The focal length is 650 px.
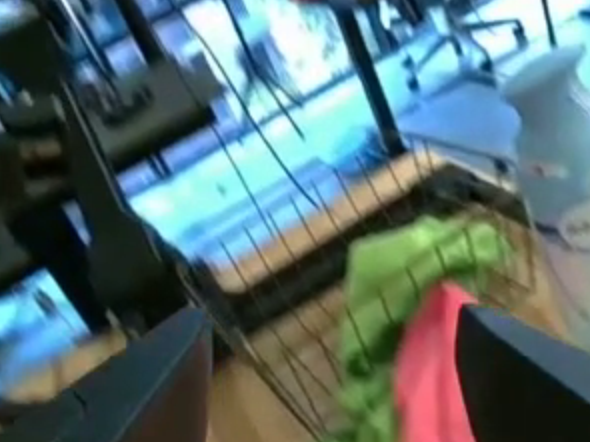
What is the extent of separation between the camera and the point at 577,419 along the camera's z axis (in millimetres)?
71

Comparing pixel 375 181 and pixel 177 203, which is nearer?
pixel 375 181

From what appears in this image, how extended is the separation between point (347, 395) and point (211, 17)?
334.1cm

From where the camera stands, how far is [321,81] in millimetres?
3842

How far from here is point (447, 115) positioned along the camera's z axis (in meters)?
3.133

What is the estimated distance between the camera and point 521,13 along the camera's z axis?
360.8 cm

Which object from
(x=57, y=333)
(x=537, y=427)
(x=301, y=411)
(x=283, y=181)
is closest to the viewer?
(x=537, y=427)

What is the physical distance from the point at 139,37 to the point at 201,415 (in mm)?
1476

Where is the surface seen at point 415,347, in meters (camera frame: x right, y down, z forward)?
(0.090, 0.095, 0.492)

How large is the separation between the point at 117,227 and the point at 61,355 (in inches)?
12.11

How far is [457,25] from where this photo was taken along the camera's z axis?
354.2 cm

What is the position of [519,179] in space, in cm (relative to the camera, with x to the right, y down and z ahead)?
(15.4, -2.9, 45.0)

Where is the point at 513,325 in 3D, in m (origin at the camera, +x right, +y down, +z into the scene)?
(0.032, 0.015, 0.096)

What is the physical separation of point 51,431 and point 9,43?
25.61 inches

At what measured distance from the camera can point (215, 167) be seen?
3622 millimetres

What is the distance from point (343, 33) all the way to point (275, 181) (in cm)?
79.1

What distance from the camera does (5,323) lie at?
10.224 feet

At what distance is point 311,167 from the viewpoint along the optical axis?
3139 mm

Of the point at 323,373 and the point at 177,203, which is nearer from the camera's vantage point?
the point at 323,373

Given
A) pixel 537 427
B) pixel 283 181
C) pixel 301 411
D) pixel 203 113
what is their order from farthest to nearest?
pixel 283 181 → pixel 203 113 → pixel 301 411 → pixel 537 427

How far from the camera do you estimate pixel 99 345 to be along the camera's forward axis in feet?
2.710

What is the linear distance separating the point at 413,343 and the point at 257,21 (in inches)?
132.92

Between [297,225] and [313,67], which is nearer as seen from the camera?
[297,225]
